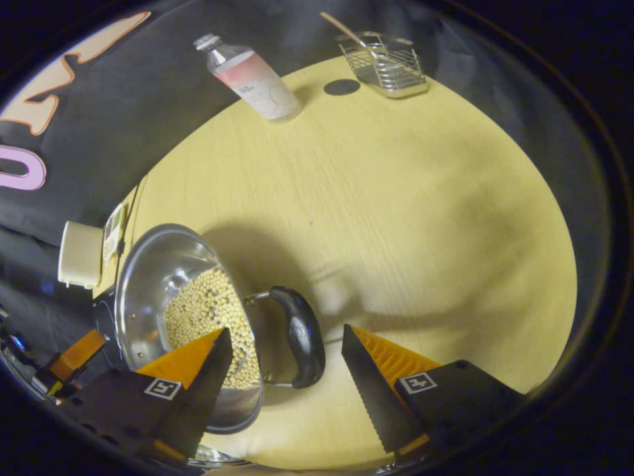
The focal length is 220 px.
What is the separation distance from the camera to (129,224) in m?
0.388

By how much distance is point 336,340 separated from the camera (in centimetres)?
17.9

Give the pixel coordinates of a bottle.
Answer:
(256, 81)

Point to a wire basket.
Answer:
(387, 64)

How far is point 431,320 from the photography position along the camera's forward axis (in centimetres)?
15.6

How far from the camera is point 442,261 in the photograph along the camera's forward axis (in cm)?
16.7

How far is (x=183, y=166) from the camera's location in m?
0.349

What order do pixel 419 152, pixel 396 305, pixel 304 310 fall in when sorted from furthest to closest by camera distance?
pixel 419 152, pixel 396 305, pixel 304 310

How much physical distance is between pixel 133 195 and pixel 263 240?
48.8cm

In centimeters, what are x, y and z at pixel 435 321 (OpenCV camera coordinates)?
(10.6, 7.9, 15.4)

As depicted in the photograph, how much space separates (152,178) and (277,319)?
488mm

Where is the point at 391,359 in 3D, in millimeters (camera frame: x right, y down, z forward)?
(43, 72, 93)

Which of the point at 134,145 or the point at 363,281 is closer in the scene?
the point at 363,281

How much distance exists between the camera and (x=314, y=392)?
166mm

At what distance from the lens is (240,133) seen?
12.18 inches

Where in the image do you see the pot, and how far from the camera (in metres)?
[155,266], 0.219 metres

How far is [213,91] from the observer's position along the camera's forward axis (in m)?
0.299

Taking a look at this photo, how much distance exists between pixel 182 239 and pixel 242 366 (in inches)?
6.83

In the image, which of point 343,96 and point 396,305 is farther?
point 343,96

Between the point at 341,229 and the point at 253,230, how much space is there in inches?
4.05
